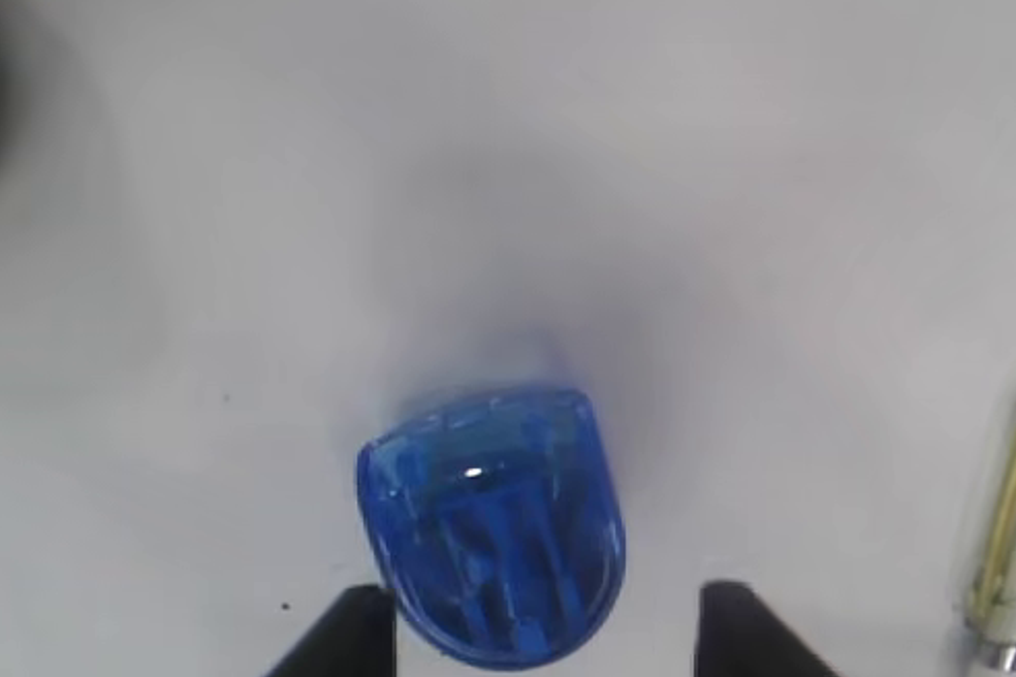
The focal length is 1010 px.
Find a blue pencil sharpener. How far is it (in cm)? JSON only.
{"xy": [490, 523], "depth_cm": 14.6}
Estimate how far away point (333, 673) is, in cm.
9.5
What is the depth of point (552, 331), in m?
0.153
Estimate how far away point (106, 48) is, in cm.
13.8
